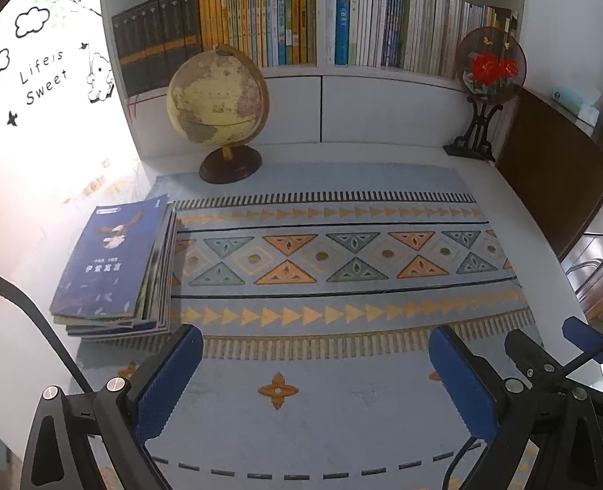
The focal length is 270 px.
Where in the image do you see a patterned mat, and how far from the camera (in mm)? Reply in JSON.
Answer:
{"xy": [339, 263], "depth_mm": 385}

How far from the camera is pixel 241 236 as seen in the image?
16.80 inches

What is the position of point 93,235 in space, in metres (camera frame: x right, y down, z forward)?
(-0.347, -0.017, 0.357)

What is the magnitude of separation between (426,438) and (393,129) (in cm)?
62.6

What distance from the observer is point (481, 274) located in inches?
14.05

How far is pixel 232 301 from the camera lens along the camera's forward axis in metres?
0.350

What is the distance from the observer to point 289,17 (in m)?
0.438

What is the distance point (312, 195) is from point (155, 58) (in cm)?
49.6

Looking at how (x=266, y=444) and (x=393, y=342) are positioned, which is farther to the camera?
(x=393, y=342)

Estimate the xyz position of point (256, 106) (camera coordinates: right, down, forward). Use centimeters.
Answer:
(-7.8, -23.6, 41.9)

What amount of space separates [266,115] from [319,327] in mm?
365

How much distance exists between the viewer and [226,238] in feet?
1.399

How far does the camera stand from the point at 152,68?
46.8 centimetres

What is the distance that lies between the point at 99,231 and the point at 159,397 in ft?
1.378

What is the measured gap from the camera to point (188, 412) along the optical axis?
25.2 centimetres

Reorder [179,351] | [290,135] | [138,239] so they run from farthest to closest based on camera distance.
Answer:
[290,135] → [138,239] → [179,351]

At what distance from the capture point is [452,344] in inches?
3.32

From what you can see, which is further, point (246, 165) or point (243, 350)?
point (246, 165)
